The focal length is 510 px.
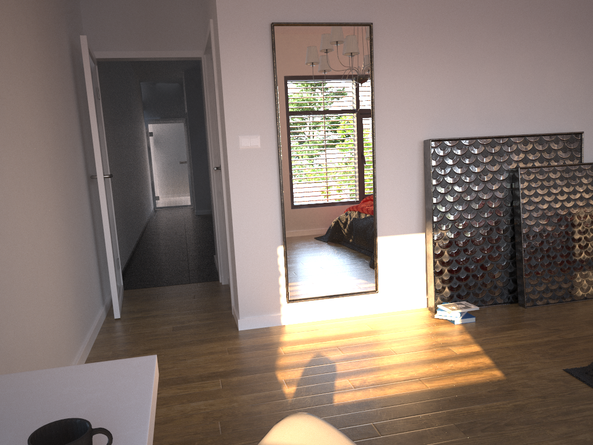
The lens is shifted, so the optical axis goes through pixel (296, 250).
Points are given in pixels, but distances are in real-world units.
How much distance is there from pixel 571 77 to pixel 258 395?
128 inches

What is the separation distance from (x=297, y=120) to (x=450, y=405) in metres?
2.02

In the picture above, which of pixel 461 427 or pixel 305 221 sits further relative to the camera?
pixel 305 221

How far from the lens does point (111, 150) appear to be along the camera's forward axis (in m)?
5.46

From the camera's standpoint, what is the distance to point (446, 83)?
11.8ft

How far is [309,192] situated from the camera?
11.5 ft

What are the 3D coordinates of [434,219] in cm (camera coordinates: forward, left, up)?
(365, -98, 22)

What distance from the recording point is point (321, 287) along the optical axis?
365cm

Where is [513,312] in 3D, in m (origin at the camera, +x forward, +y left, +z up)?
(3.65, -1.55, -0.44)

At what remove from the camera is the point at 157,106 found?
12.0m

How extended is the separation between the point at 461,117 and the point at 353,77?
2.83ft

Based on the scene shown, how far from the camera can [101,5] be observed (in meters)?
4.34

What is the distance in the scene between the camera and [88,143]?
13.4 ft

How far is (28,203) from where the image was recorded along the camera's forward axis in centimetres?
234

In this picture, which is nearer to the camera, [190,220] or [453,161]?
[453,161]

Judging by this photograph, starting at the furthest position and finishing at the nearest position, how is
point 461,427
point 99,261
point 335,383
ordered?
point 99,261 → point 335,383 → point 461,427

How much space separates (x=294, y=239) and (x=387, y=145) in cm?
93

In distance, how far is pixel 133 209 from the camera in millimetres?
7290

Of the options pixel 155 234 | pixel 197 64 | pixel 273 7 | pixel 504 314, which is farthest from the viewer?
pixel 197 64

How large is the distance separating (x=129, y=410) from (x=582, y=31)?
418 centimetres

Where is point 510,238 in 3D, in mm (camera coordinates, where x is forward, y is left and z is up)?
(3799, -1585, 91)

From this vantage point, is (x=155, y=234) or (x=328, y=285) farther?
(x=155, y=234)

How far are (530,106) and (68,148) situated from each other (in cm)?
326
